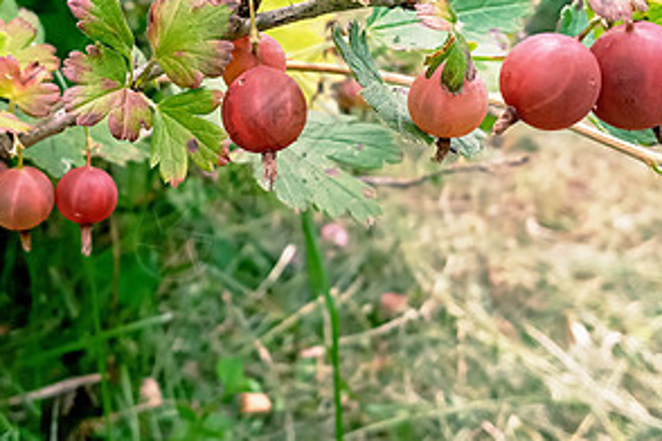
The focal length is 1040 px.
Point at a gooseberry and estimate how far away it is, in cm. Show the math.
Pixel: (640, 75)
Opposite edges: (636, 129), (645, 23)
Size in the image = √((645 − 636)² + (129 − 23)²) = 106 px
Actual size ≈ 1.8 cm
Depth = focal length × actual size / size in the image = 1040 × 1.8 / 106 = 17.7 cm
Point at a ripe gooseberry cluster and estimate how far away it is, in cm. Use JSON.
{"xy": [568, 84], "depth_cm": 17.4}
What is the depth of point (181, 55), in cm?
20.3
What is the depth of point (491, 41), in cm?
25.2
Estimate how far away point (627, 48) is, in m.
0.177
